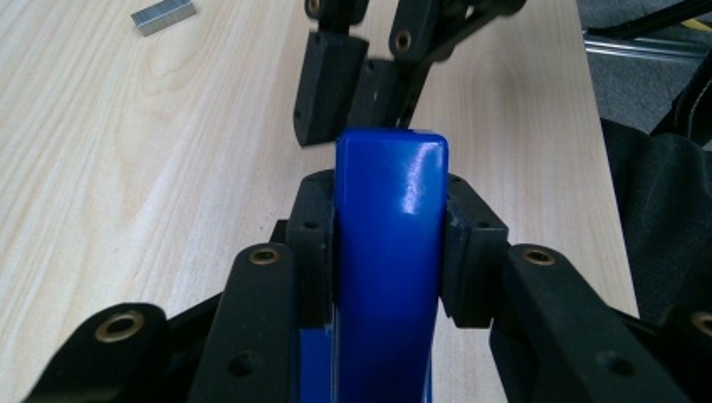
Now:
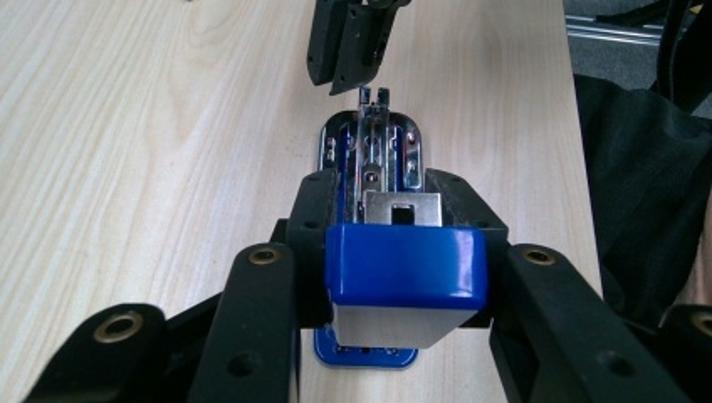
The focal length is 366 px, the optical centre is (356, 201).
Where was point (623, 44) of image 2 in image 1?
[617, 57]
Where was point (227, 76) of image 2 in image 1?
[189, 132]
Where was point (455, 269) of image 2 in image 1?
moved
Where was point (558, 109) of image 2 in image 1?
[586, 173]
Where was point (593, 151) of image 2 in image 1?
[624, 217]
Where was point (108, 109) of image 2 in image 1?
[38, 177]
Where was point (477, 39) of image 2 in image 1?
[488, 84]
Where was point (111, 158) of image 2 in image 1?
[38, 243]
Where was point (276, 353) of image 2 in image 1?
on the gripper
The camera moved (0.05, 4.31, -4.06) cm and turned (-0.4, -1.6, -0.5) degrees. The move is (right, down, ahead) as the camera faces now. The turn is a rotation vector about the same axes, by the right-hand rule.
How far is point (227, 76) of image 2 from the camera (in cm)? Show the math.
Match in image 1: (189, 132)
Lens distortion: small
With the camera's turn undone = (189, 132) rotated by (0.4, 1.6, 0.5) degrees = (202, 129)
Shift in y = 129 - 76 = 53 px
Pixels from centre = 129 - 201 = -72 px
Depth = (focal length × move down - pixels from centre × move ahead) / shift = (366 × 4.31 - (-72) × (-4.06)) / 53 = (1577.46 - 292.32) / 53 = 1285.14 / 53 = 24.2 cm
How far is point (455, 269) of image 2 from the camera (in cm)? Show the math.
Match in image 1: it moved, so can't triangulate
Depth by eye ≈ 6.6 cm
